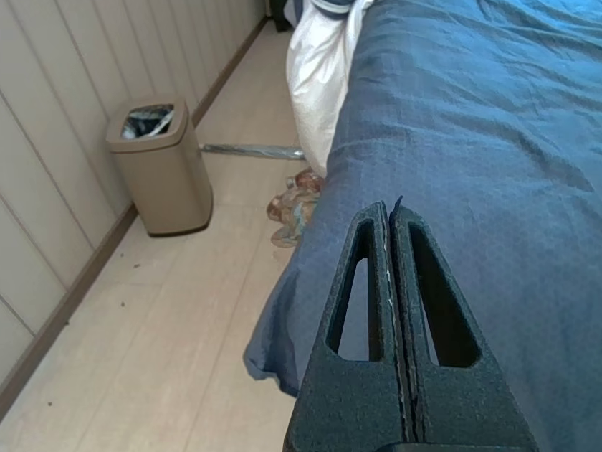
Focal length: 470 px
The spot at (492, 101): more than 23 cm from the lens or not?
Yes.
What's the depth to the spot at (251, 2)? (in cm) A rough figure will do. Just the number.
203
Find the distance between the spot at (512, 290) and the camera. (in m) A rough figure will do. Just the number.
0.34
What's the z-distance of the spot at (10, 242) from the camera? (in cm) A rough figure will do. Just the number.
97
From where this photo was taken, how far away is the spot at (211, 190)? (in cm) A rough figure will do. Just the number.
128
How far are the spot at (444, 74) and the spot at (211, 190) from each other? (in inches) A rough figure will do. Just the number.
34
